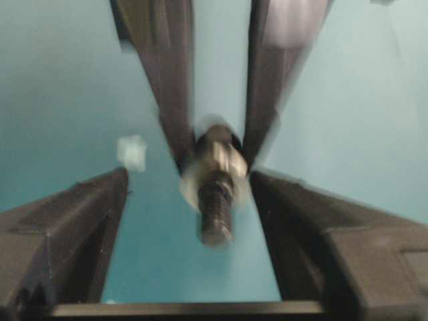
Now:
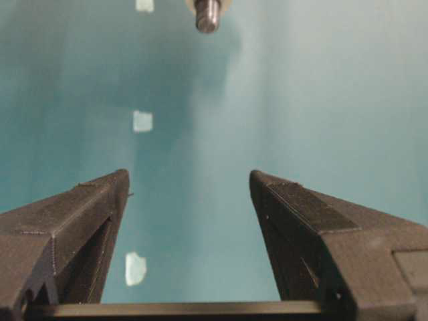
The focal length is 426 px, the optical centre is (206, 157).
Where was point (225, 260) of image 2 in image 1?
out of view
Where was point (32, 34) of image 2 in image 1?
out of view
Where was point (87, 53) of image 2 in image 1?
hidden
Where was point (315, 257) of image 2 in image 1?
on the gripper
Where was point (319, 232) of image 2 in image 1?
on the gripper
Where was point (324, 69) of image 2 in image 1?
hidden
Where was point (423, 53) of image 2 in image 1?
out of view
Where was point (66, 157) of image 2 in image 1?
out of view
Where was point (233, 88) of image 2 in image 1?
[239, 247]
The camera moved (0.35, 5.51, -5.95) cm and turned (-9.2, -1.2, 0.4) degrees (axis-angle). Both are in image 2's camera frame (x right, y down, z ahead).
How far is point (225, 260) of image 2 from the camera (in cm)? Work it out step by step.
Match in image 1: out of view, so can't triangulate
Depth by eye ≈ 24.3 cm
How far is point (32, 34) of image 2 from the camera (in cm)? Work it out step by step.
Match in image 1: out of view, so can't triangulate
Depth by eye ≈ 27.4 cm
